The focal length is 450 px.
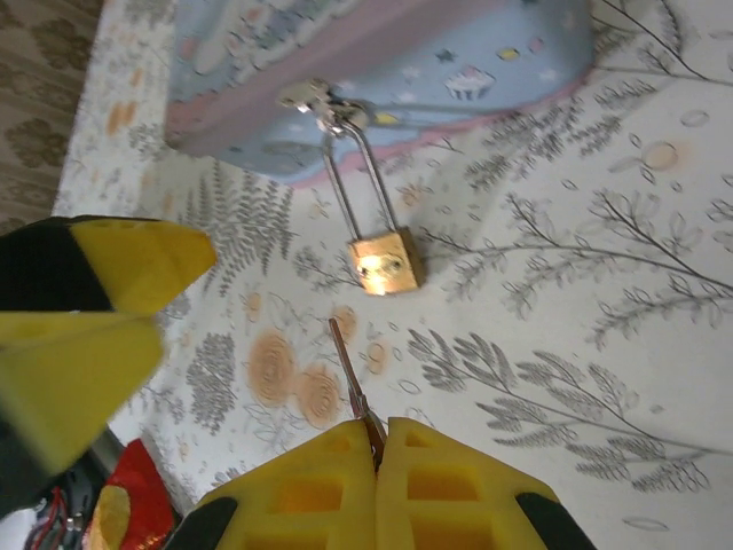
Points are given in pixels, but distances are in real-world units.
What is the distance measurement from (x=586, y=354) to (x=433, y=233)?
3.06 inches

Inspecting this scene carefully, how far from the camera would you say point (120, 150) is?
1.487ft

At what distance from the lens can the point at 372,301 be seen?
0.208 m

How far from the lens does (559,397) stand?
5.90 inches

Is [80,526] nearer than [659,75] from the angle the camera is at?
No

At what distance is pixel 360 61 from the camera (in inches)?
5.64

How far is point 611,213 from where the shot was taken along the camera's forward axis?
0.148 meters

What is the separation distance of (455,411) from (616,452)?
57mm

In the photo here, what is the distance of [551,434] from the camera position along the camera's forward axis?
150mm

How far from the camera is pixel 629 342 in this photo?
0.456 ft

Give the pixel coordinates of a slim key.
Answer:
(351,372)

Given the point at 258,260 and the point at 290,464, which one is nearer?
the point at 290,464

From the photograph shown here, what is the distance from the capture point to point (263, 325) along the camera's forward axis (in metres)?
0.258

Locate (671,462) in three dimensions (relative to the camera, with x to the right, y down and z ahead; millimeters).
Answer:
(87, 54, 128)

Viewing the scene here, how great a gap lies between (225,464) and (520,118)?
242 mm

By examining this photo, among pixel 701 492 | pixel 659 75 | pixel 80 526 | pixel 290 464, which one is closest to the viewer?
pixel 290 464

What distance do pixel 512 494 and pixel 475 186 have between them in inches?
5.49

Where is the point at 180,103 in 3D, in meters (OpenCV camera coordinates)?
(-0.086, -0.078, 0.202)
